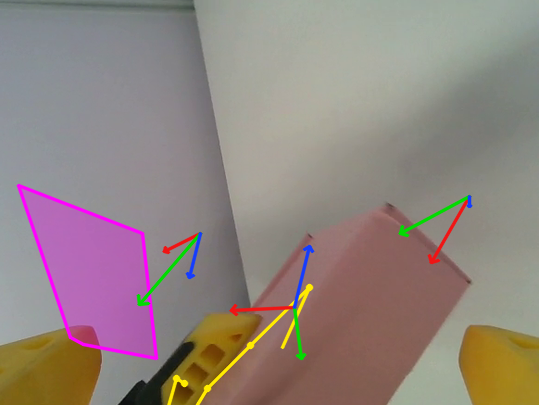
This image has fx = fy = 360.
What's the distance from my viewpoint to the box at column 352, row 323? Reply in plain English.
About 11.6 cm.
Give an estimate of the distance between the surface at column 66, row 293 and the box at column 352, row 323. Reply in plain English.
Straight line: 73.0 cm.
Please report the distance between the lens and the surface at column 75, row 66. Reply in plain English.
Depth: 72.4 cm.
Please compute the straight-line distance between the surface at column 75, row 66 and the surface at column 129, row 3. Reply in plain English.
That's roughly 17.3 cm.
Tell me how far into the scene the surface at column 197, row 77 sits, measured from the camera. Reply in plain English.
Somewhere near 80.1 cm.
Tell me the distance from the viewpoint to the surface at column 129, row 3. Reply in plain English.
75.0 cm, roughly.
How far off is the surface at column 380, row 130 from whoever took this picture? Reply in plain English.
Somewhere near 27.7 cm.
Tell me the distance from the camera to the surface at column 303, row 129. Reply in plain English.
Somewhere near 39.1 cm.
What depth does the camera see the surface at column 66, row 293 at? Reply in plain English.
I'd estimate 70.0 cm.
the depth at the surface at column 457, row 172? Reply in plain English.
21.8 cm or so.
